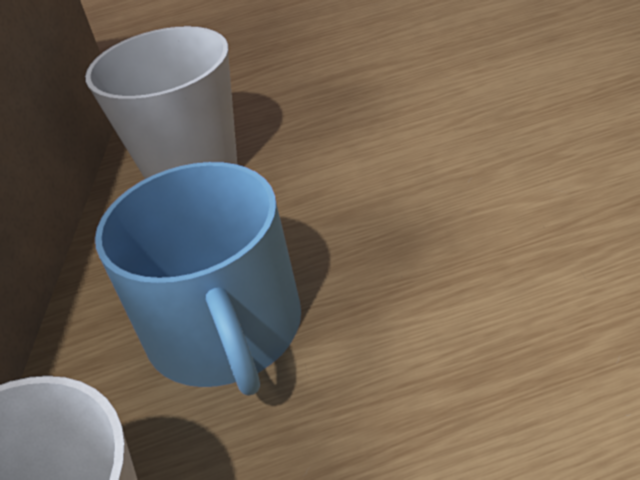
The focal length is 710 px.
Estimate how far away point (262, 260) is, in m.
0.332
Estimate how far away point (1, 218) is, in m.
0.385
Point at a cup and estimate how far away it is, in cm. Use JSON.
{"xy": [176, 112], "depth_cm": 42.8}
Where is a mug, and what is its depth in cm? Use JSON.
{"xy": [191, 240], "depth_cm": 40.8}
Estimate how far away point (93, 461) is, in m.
0.289
